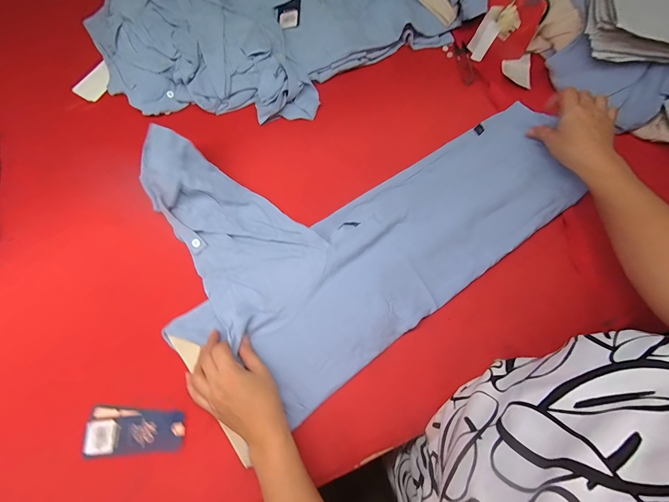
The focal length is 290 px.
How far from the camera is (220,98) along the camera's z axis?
19.70 inches

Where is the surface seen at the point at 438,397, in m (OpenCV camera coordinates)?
(0.142, 0.200, 0.399)

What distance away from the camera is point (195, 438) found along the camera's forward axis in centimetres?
37.1

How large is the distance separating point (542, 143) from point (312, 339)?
1.491 ft

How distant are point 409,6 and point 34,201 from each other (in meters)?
0.72

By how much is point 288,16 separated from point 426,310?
0.58 meters

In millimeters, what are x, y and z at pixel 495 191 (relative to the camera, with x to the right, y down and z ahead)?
(255, -94, 461)

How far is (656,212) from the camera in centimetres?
33.1

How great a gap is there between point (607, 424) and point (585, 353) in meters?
0.06

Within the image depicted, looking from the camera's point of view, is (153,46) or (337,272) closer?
(337,272)

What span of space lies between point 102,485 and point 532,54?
93.9cm

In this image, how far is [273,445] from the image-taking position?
0.32 metres

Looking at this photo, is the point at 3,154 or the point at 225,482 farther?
the point at 3,154

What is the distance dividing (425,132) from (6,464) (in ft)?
2.58

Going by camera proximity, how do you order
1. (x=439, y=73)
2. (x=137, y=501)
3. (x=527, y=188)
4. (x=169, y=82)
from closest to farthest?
(x=137, y=501) < (x=527, y=188) < (x=169, y=82) < (x=439, y=73)

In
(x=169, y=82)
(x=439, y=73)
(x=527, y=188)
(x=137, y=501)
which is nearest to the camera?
(x=137, y=501)

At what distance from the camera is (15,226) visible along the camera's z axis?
452mm

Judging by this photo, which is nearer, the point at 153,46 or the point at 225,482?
the point at 225,482

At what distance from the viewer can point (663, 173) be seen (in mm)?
485

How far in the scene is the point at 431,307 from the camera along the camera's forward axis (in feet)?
1.33

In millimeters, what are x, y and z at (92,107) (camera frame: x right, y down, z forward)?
(-427, -253, 514)

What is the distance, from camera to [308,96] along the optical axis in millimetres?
517

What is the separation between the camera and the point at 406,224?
1.404 ft
